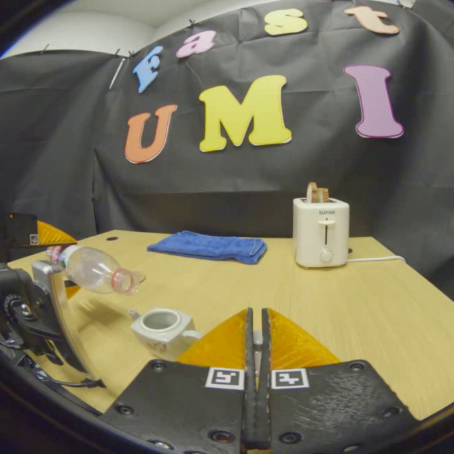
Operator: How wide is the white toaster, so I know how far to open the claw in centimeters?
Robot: 12.8 centimetres
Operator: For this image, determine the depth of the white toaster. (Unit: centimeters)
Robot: 48.0 centimetres
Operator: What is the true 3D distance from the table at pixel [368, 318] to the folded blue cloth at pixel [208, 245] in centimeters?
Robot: 50.4 centimetres
